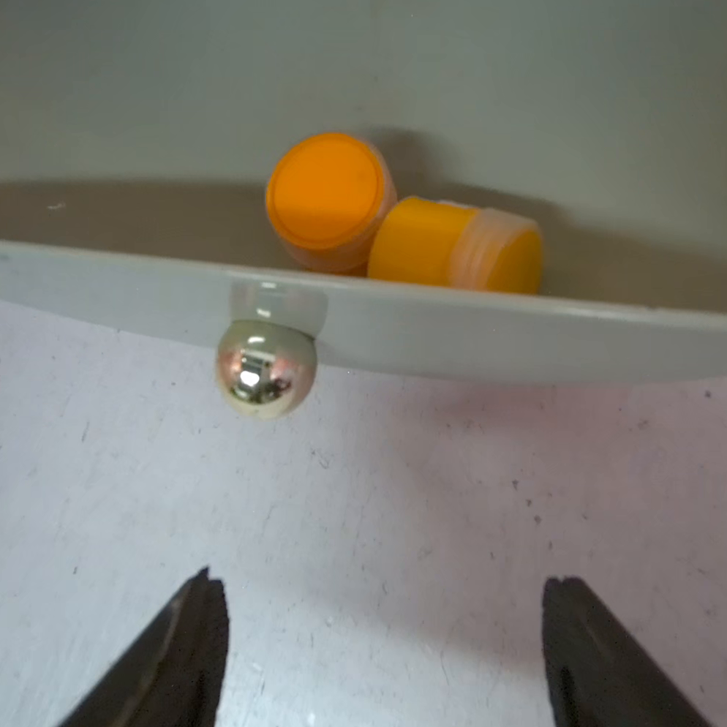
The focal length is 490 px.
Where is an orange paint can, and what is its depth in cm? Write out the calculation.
Pixel: (330, 197)
Edges: (298, 256), (358, 139)
Apparent span = √((358 - 298)² + (256 - 139)²) = 131 px
True span ≈ 3.1 cm
Depth = focal length · true span / apparent span = 490 · 3.1 / 131 = 11.6 cm
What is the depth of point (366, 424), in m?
0.169
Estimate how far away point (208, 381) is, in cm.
18.0
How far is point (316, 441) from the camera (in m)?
0.170
